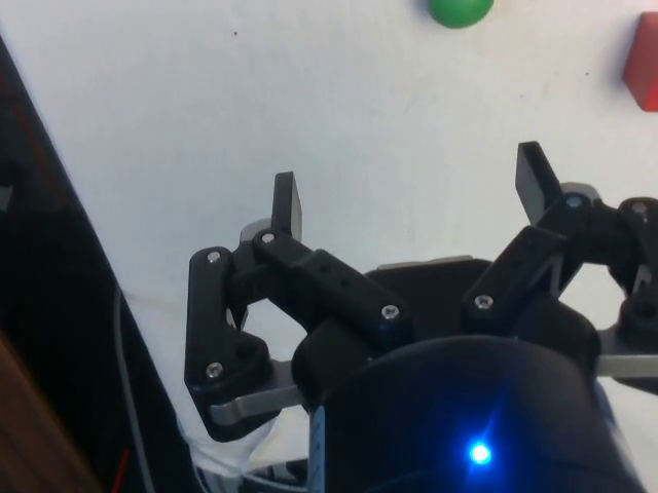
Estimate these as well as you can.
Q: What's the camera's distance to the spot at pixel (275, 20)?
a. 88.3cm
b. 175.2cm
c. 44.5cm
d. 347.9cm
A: c
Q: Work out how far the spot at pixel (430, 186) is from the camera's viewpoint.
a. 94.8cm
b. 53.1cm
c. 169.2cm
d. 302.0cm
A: b
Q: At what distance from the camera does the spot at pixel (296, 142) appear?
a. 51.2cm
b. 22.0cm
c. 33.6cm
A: a
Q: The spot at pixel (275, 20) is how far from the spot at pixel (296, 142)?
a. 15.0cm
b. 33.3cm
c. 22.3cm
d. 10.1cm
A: d
